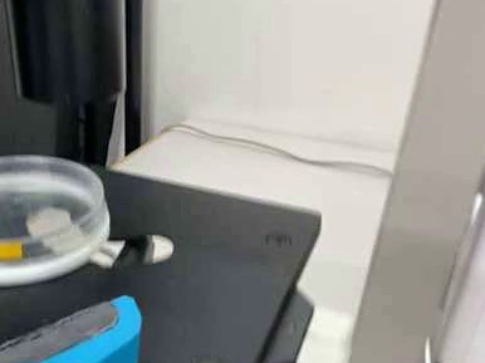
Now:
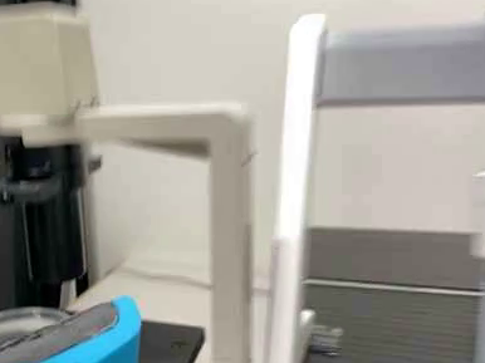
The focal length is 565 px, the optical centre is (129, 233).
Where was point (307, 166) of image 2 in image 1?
out of view
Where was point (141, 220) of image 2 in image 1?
[213, 67]
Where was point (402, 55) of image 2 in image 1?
out of view
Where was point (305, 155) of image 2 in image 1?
out of view
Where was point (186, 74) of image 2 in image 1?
out of view
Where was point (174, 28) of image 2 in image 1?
out of view
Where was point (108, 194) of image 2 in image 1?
[175, 29]
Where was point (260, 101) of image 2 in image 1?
out of view
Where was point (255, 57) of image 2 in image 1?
out of view
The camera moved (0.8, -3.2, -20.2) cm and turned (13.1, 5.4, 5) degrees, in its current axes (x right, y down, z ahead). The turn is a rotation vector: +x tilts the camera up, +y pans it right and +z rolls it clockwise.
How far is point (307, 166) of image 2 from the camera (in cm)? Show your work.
In image 1: out of view, so can't triangulate
Depth by eye ≈ 41.9 cm
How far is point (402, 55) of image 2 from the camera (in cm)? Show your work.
In image 1: out of view, so can't triangulate
Depth by eye ≈ 41.3 cm
